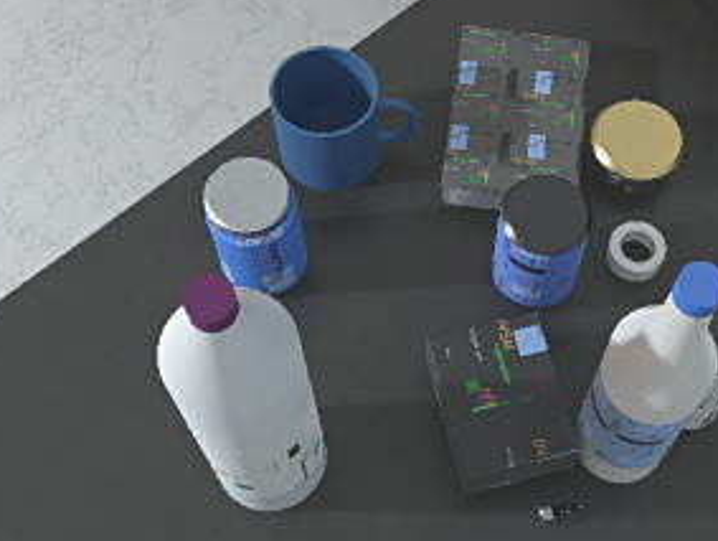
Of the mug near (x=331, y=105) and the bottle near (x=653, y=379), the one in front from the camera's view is the bottle.
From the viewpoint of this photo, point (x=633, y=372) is 0.739 metres away.
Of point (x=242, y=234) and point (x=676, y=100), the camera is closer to point (x=242, y=234).
